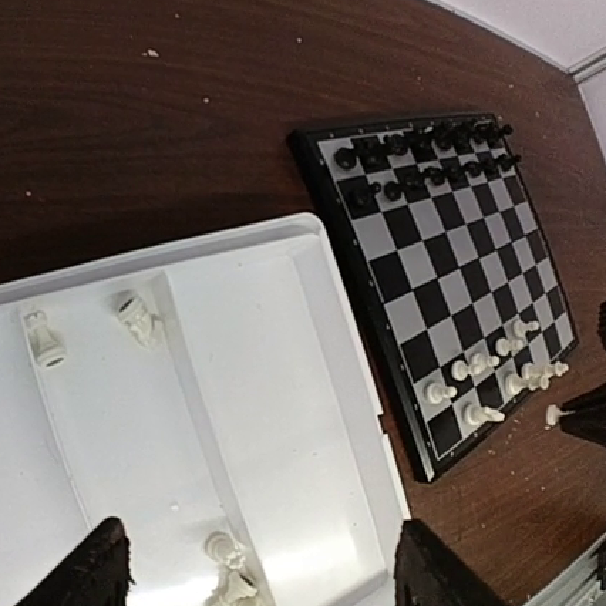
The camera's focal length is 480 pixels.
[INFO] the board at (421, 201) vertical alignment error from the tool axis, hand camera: Up 0.4 cm
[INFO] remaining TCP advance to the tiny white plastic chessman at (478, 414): 21.1 cm
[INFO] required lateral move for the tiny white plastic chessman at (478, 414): Right
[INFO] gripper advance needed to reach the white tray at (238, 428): 16.4 cm
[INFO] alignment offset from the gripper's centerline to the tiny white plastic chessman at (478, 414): Right 16.8 cm / down 13.7 cm
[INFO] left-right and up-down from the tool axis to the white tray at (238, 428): Left 1.6 cm / down 10.4 cm
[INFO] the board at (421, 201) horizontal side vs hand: Right
